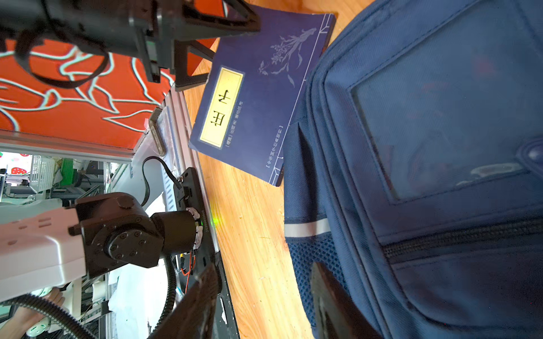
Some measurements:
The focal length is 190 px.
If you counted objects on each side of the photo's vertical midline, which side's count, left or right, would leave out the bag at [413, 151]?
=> Left
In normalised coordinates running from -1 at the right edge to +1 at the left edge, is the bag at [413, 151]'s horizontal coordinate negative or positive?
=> Negative
